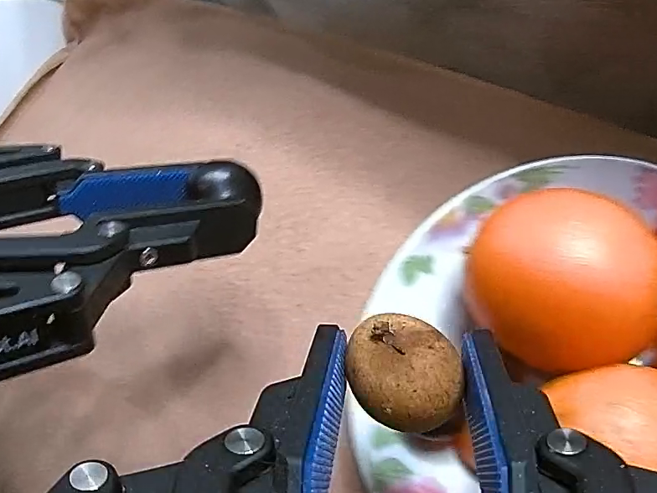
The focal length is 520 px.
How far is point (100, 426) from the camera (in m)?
0.227
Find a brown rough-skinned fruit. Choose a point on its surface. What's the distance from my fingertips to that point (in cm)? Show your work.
Where the fingertips would meet: at (403, 354), depth: about 12.9 cm
Brown rough-skinned fruit: at (406, 371), depth: about 10.7 cm
Ahead = object depth - fingertip depth = 10.7 - 12.9 = -2.2 cm
Right of the fingertips: about 0.0 cm
Down from the fingertips: about -0.2 cm
Distance = sqrt(ahead^2 + right^2 + down^2) = sqrt((-2.2)^2 + 0.0^2 + (-0.2)^2) = 2.2 cm
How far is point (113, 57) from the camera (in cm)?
37.1
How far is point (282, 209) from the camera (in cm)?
26.4
